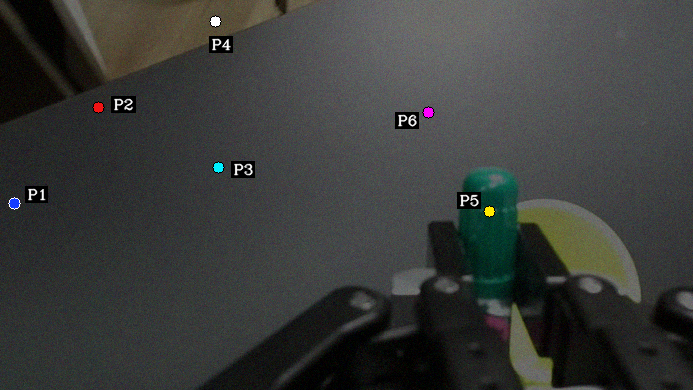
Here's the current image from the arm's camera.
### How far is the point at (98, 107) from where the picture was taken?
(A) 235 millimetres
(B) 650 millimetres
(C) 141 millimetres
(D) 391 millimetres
(D)

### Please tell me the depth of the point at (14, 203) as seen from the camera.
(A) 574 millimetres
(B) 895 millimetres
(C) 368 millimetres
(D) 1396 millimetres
(C)

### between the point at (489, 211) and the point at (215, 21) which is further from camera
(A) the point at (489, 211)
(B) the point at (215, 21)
(B)

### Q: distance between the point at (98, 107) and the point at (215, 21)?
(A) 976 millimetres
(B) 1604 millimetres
(A)

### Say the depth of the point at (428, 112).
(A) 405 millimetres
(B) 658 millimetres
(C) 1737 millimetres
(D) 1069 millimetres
(A)

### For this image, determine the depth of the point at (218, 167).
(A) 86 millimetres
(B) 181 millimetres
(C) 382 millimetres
(C)

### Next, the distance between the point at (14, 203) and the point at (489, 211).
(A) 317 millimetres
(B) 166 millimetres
(A)

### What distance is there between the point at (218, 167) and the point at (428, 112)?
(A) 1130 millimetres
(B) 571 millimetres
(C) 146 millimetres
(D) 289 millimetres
(C)

